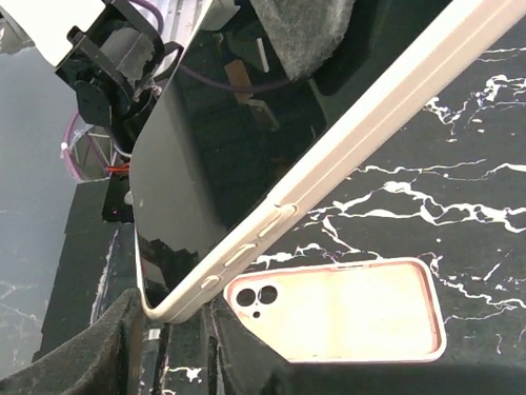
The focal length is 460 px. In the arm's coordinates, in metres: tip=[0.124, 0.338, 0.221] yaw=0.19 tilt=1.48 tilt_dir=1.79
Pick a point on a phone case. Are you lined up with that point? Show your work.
Phone case: pixel (484, 12)
Spot straight below the gripper: (171, 299)
Gap right in the picture ≈ 0.076 m
Gap up in the picture ≈ -0.007 m (measured parallel to the ground, though from here the point appears above the landing spot)
Picture right, in the arm's axes = (cos(yaw), sin(yaw)) = (cos(0.19), sin(0.19)) = (0.982, 0.189)
Picture up, in the arm's axes = (-sin(yaw), cos(yaw)) = (-0.189, 0.982)
Move = gap right × picture right + gap up × picture up = 0.076 × (0.982, 0.189) + (-0.007) × (-0.189, 0.982) = (0.076, 0.007) m
New position = tip + move = (0.124, 0.338) + (0.076, 0.007) = (0.200, 0.345) m
Distance to move = √(0.076² + 0.007²) = 0.076 m
Lined up (within 0.02 m)? 0.076 ≥ 0.02, so no
